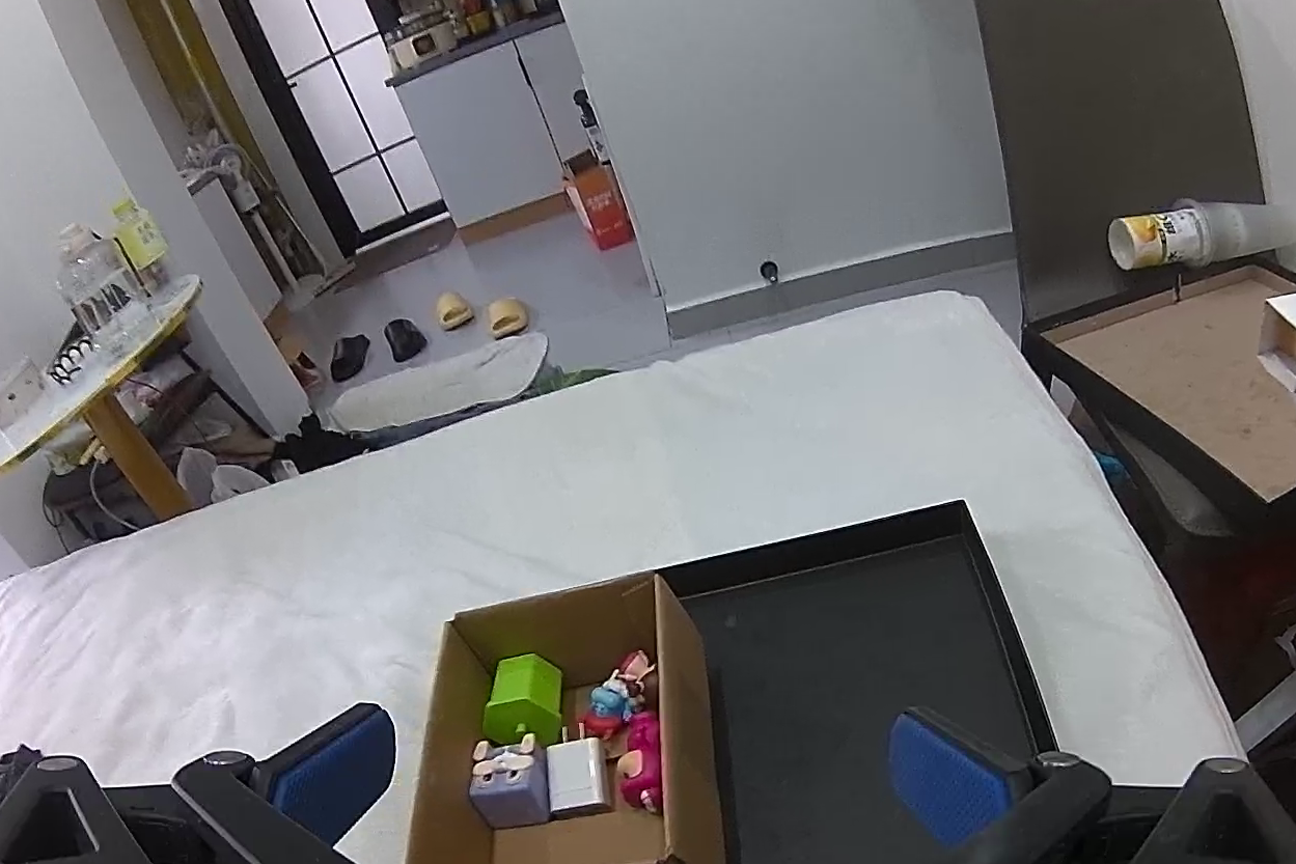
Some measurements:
what depth is the cardboard box seen at (593, 190) at
a) 29.8 inches
b) 84.4 inches
c) 142.1 inches
d) 50.1 inches
Answer: b
Width of the green block please.
a) 1.1 inches
b) 2.8 inches
c) 4.6 inches
d) 1.7 inches
Answer: d
Quick one: depth of the black tray seen at (828, 635)?
a) 10.3 inches
b) 38.1 inches
c) 19.8 inches
d) 5.3 inches
Answer: c
How far from the cardboard box seen at (593, 190) is the black tray seen at (828, 635)?
a) 168.4 inches
b) 77.9 inches
Answer: b
